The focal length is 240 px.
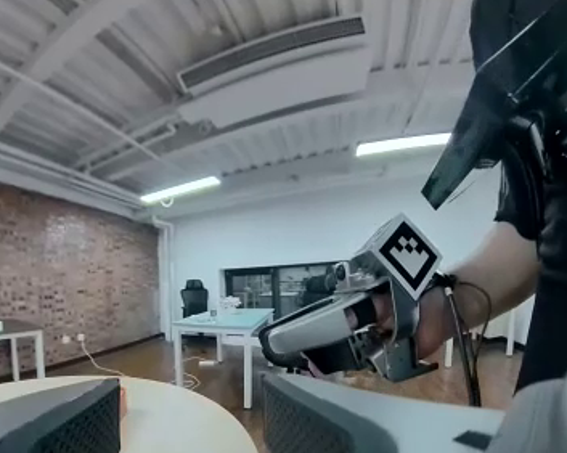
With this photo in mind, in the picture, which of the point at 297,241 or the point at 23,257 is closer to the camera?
the point at 23,257

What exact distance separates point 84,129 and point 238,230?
122.03 inches

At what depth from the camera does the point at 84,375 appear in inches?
73.33

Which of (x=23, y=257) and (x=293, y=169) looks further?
(x=293, y=169)

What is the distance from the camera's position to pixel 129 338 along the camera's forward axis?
331.4 cm

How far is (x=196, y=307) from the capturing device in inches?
158.49

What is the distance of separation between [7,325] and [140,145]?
2447mm

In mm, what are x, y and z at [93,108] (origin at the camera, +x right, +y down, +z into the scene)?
(-1860, -1355, 1933)

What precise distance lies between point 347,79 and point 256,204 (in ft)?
9.499

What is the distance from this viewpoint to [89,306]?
263.4 centimetres

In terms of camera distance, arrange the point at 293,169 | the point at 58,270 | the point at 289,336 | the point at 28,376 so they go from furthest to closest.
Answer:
the point at 293,169
the point at 58,270
the point at 28,376
the point at 289,336

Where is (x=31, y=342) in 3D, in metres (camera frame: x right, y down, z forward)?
(-2.858, 1.357, 1.591)

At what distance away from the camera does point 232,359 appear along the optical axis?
315.8cm

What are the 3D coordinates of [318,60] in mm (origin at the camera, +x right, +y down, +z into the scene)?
(342, -1273, 1809)

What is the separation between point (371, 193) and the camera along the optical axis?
4455mm

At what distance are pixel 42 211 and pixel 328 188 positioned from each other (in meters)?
4.549

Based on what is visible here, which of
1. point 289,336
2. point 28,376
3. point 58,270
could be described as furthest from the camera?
point 58,270

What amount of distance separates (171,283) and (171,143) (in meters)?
2.949

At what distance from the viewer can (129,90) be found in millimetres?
1921

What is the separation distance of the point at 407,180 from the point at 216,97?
3680mm

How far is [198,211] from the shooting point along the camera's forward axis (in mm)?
4279

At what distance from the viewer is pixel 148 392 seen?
587 millimetres

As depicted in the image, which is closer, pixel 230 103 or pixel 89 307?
pixel 230 103
